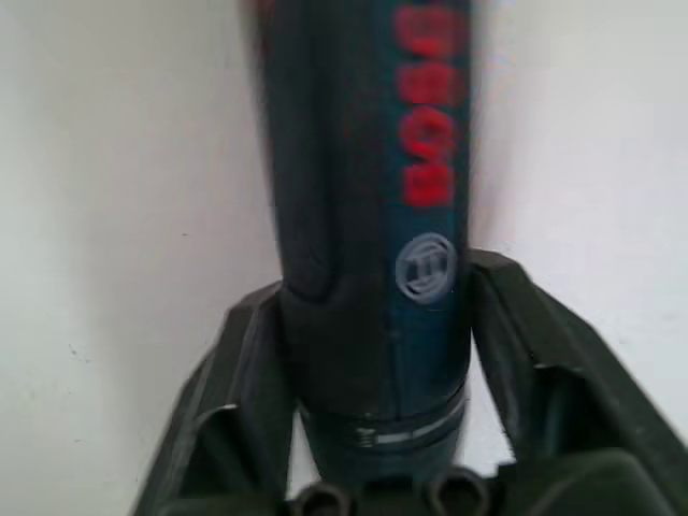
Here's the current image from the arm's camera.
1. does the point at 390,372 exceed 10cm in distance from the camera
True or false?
False
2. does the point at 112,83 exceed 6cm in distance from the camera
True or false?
True
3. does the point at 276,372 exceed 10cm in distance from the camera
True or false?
False
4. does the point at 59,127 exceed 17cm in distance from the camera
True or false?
False
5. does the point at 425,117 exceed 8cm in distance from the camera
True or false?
False
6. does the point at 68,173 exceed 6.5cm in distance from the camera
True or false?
True
